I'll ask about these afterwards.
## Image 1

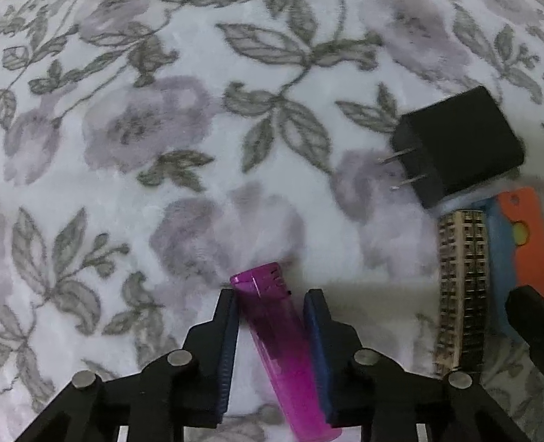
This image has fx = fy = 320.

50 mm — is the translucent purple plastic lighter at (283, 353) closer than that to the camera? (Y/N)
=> N
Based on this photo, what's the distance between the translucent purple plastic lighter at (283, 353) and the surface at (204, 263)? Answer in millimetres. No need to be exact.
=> 49
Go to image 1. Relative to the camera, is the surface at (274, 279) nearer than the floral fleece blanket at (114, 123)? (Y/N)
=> Y
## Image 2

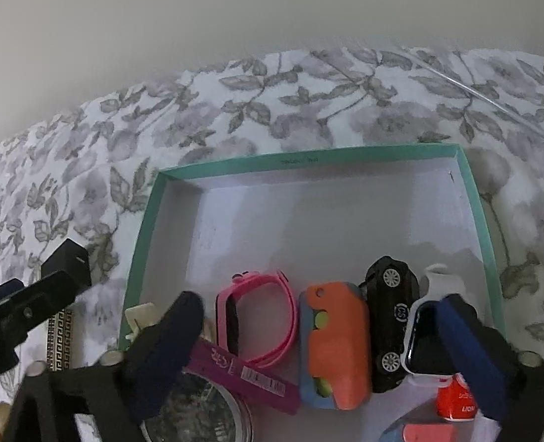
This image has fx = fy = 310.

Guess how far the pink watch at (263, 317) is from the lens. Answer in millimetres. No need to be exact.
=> 188
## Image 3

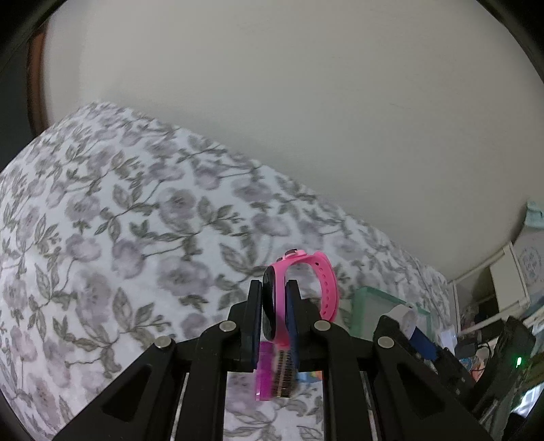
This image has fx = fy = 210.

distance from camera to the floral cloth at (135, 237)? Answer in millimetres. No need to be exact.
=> 249
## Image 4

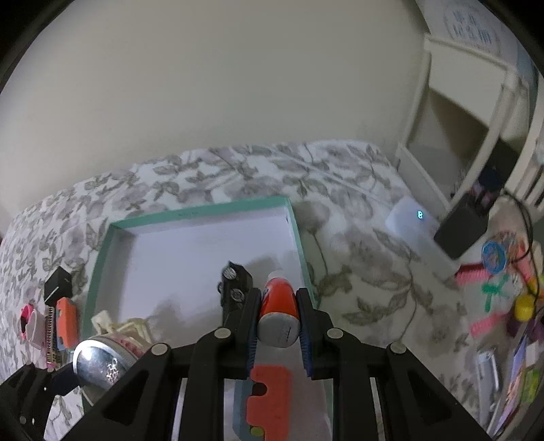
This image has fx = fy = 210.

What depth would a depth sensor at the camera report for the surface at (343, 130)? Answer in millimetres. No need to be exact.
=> 354
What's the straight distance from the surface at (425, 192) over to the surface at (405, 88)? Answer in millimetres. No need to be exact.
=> 217
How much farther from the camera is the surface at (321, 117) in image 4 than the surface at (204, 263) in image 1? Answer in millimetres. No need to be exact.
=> 202
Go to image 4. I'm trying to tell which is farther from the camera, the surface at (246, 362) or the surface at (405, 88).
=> surface at (405, 88)
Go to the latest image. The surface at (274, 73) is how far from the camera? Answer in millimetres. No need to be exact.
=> 265
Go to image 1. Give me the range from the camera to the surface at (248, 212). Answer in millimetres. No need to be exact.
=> 135
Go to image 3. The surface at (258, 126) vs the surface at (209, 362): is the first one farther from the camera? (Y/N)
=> Y
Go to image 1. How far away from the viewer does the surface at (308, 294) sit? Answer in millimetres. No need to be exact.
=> 116
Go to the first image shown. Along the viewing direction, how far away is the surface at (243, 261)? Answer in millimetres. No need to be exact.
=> 131
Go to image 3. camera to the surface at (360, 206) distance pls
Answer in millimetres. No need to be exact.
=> 454
